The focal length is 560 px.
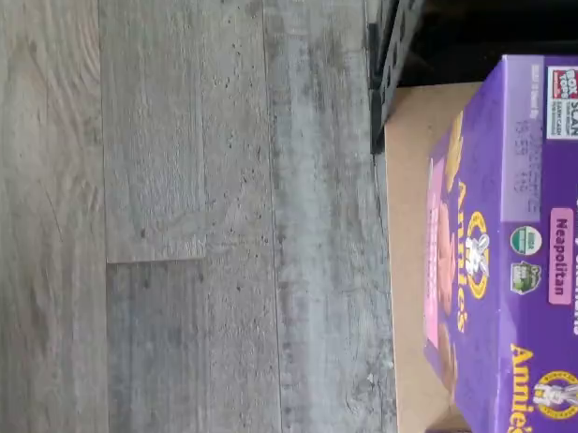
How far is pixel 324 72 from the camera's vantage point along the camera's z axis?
1.584 ft

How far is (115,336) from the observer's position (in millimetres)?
471

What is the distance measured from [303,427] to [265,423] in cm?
3.1

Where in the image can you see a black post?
(390, 60)

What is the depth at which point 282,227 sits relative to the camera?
1.543 ft

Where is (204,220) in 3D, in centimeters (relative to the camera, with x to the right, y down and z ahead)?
(-7.1, 0.4, 47.6)

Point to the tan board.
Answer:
(410, 276)

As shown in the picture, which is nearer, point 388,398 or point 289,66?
point 388,398

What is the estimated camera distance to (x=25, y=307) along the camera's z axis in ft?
1.573

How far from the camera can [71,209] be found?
1.590 ft

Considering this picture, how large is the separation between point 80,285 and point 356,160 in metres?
0.254

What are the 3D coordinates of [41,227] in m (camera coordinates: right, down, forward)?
(-0.209, 0.009, 0.485)

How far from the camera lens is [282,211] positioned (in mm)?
472

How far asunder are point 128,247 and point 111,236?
0.68 inches

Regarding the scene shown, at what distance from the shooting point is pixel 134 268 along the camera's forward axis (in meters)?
0.476

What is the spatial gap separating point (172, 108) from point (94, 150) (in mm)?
76

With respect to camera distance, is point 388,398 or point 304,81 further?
point 304,81

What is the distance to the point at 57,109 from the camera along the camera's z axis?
495 millimetres
